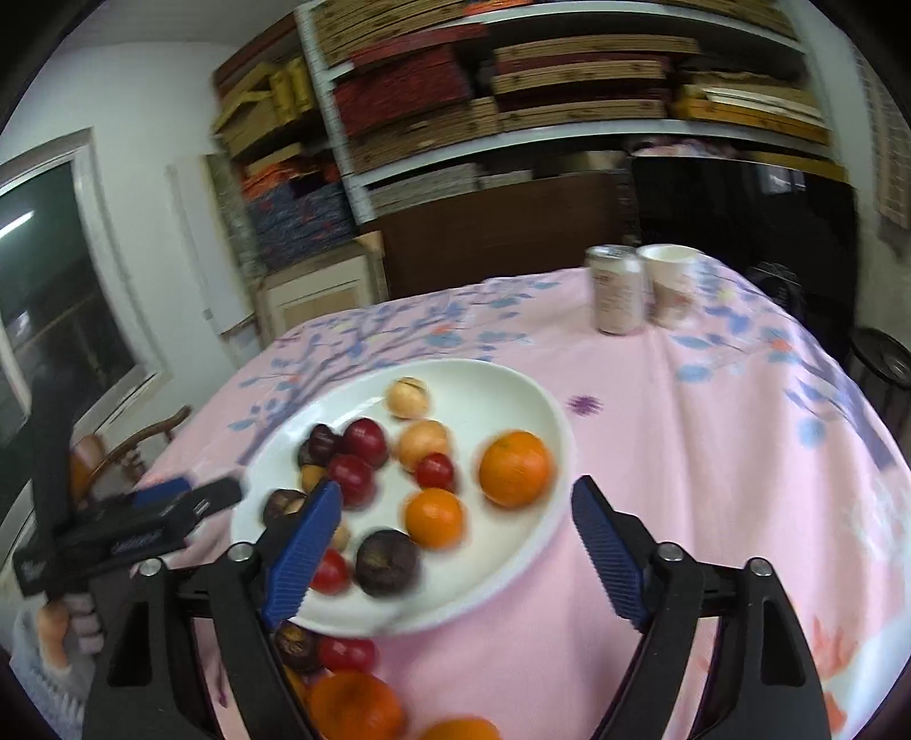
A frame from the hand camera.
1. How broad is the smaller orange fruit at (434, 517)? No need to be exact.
About 0.03 m
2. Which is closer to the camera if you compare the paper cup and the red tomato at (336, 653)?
The red tomato
